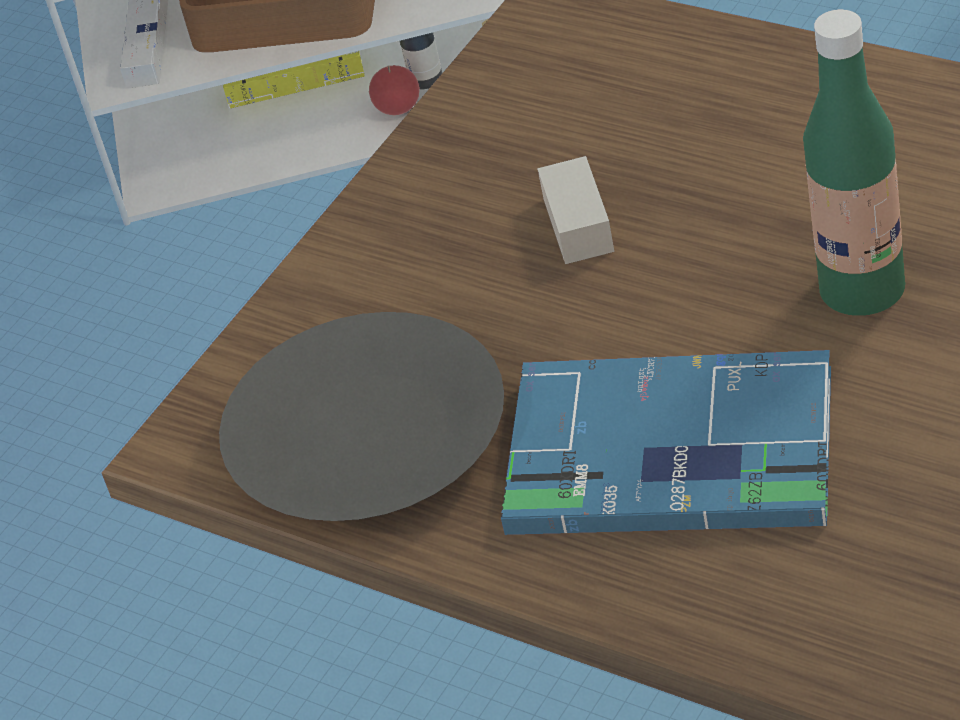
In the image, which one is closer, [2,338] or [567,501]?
[567,501]

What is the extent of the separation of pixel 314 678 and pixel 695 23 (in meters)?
1.01

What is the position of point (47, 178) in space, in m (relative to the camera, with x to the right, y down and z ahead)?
(-0.581, -0.244, 3.514)

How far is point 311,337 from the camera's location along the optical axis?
1.86m

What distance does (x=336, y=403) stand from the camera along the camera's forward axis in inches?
72.34

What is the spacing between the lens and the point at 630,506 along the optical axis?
1.70 meters

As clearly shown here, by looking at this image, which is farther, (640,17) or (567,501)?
(640,17)

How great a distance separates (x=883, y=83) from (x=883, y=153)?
27.9 centimetres

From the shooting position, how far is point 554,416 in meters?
1.77

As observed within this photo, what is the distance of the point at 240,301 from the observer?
326.9 centimetres

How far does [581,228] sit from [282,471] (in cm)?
28.6

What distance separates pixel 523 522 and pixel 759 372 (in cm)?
19.6

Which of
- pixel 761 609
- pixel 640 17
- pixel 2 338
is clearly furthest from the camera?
pixel 2 338

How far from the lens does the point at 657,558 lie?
1.69 m

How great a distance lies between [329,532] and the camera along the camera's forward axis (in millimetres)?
1755

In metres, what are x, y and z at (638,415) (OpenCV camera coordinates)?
(0.107, 0.037, 1.761)

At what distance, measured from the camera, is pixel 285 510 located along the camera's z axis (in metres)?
1.74
